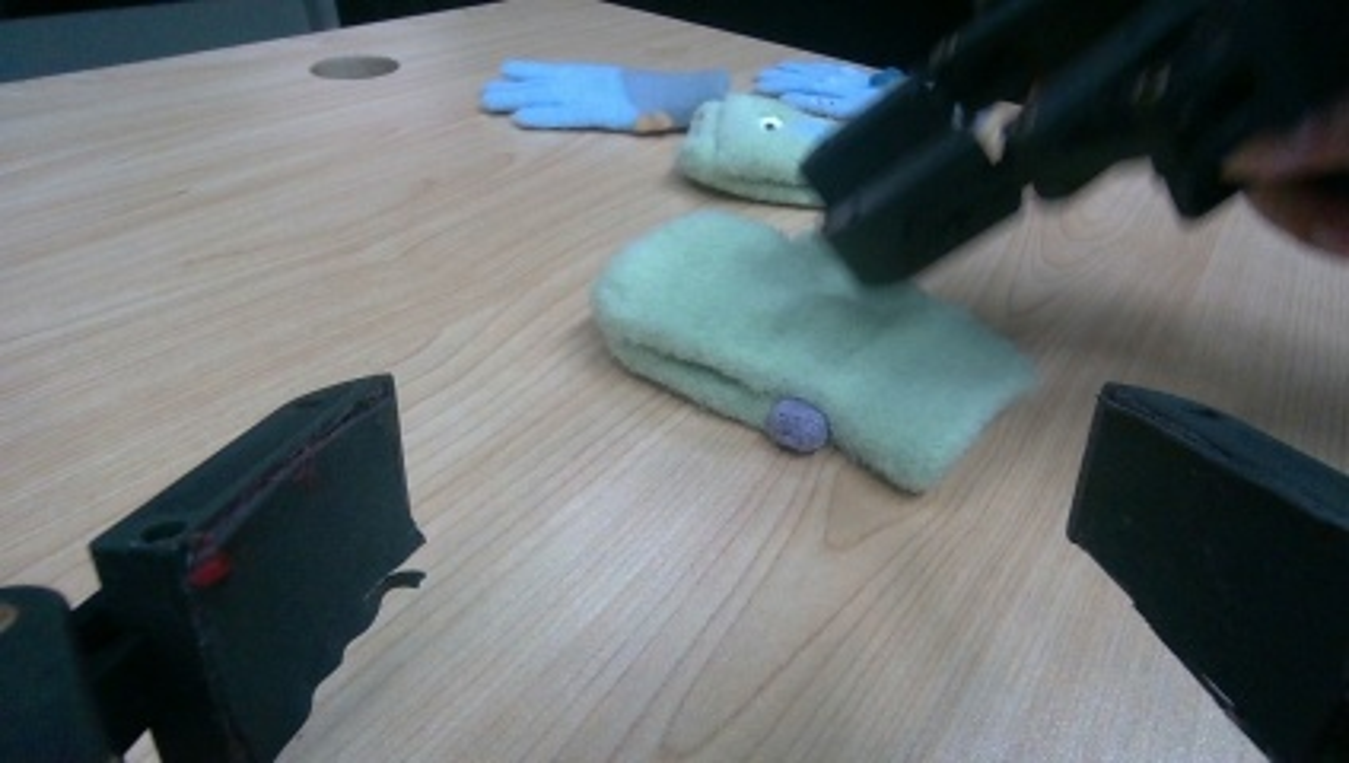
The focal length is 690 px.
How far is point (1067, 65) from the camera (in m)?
0.172
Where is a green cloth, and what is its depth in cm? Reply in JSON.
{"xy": [752, 138], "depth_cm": 28.7}
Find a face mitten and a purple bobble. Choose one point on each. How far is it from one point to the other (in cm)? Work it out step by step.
Face mitten: at (825, 357), depth ≈ 18.1 cm
Purple bobble: at (800, 421), depth ≈ 17.2 cm
Difference in the image plane ≈ 1.8 cm
Depth difference = 18.1 - 17.2 = 0.9 cm
Distance = sqrt(difference in the image plane^2 + depth difference^2) = sqrt(1.8^2 + 0.9^2) = 2.0 cm
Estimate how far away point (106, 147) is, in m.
0.303
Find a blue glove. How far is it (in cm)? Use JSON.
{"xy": [825, 87], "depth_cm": 39.6}
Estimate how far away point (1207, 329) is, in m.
0.239
